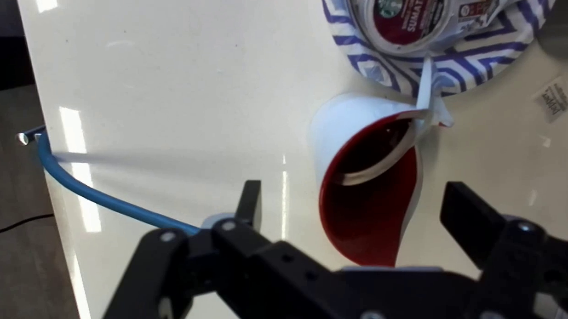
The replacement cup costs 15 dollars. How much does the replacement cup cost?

The replacement cup costs 15 dollars.

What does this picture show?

It shows a white and red cup near your gripper on a white table, with a blue-patterned plate of pods beside it.

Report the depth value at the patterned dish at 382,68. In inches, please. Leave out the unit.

9

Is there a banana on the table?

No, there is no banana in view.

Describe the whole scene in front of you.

A white cup with a red interior is on a shiny white table, between your black gripper fingers. Above it is a white plate with a blue zigzag pattern, holding what look like coffee pods. A blue tube or cable runs across the left side of the table.

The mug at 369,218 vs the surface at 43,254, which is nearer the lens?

mug at 369,218

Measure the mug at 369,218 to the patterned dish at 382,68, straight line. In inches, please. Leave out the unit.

4

